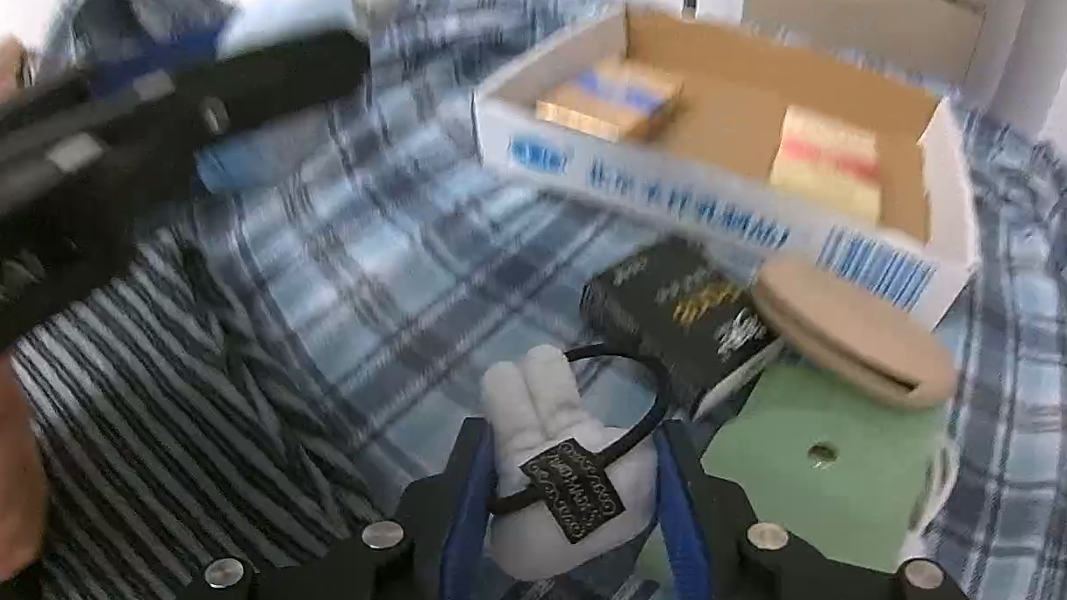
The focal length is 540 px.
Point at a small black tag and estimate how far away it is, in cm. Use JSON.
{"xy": [576, 487], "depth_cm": 10.9}
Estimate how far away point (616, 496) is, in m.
0.110
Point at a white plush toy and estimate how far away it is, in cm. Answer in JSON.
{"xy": [532, 400], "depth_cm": 12.7}
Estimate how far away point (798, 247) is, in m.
0.209
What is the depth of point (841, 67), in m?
0.301
